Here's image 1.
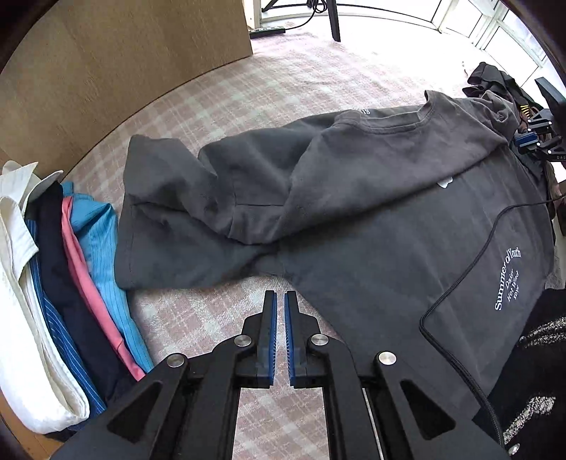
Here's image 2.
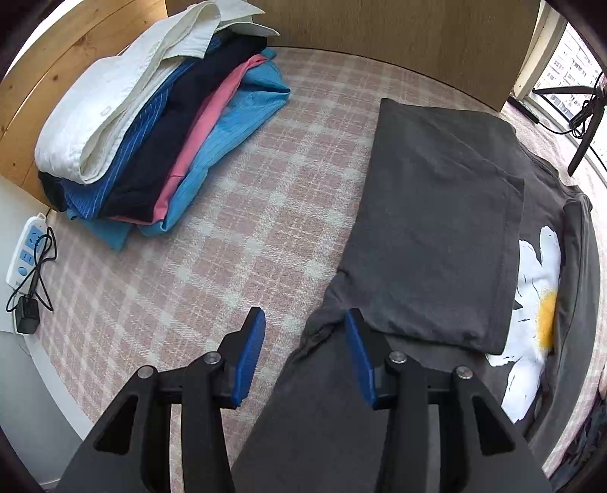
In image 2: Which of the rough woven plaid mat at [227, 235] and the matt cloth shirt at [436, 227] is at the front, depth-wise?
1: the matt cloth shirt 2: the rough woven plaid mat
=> 1
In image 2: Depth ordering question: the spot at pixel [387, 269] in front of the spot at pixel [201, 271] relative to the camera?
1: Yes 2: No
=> 1
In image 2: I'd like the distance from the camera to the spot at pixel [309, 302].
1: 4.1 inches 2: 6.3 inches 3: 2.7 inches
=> 2
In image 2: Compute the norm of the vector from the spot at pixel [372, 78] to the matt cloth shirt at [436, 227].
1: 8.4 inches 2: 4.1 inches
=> 1
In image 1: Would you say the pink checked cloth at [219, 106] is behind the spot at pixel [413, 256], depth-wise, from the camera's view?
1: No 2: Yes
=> 2
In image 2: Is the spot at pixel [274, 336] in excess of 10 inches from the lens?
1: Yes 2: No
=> 2
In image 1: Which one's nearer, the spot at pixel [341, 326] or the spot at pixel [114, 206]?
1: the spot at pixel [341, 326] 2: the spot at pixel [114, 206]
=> 1
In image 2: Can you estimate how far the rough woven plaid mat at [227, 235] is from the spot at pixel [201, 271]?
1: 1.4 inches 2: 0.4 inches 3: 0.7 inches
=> 1
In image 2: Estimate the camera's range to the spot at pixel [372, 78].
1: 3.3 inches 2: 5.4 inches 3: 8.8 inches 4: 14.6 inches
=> 3
